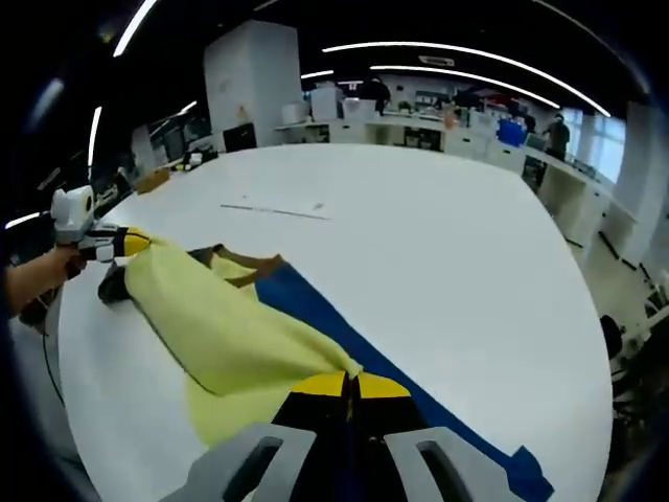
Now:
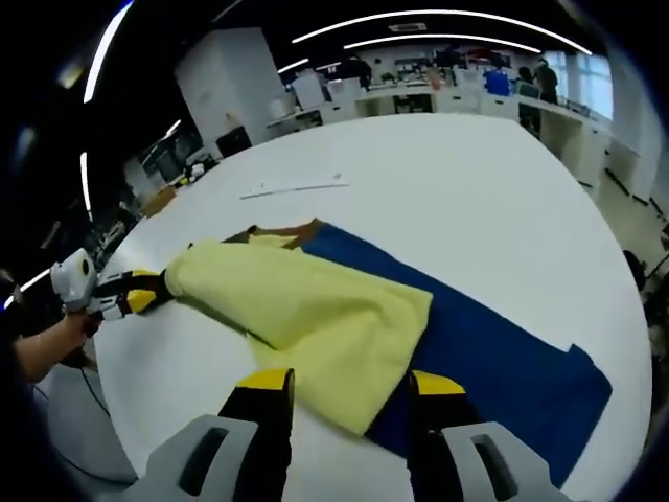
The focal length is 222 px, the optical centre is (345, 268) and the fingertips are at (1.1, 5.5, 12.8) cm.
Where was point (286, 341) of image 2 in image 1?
[217, 391]
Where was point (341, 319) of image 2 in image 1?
[268, 381]
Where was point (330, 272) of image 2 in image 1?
[271, 324]
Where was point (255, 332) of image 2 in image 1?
[188, 369]
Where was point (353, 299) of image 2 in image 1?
[285, 362]
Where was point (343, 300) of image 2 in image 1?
[275, 361]
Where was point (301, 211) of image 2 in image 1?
[270, 239]
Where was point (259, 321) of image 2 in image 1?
[193, 359]
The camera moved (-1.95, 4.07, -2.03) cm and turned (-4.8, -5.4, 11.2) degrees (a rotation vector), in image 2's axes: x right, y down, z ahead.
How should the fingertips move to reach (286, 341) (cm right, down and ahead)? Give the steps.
Match in image 1: (217, 391)
Lens distortion: too large to triangulate
Depth ≈ 17.4 cm
Right of the camera ≈ -4.9 cm
Down from the camera ≈ 6.1 cm
From the fingertips = (right, down, depth) − fingertips = (-4.9, 6.1, 17.4) − (1.1, 5.5, 12.8) = (-6.0, 0.6, 4.6) cm
If I closed now, would that point be between the fingertips? no
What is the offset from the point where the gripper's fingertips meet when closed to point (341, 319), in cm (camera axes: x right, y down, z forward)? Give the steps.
Match in image 1: (268, 381)
Lens distortion: too large to triangulate
Depth ≈ 16.8 cm
Right of the camera = (x − centre x) × depth / focal length = (341 − 345) × 16.8 / 222 = -0.3 cm
Down from the camera = (y − centre y) × depth / focal length = (319 − 268) × 16.8 / 222 = 3.9 cm
From the fingertips = (right, down, depth) − fingertips = (-0.3, 3.9, 16.8) − (1.1, 5.5, 12.8) = (-1.4, -1.6, 4.0) cm
If I closed now, would that point be between the fingertips? no
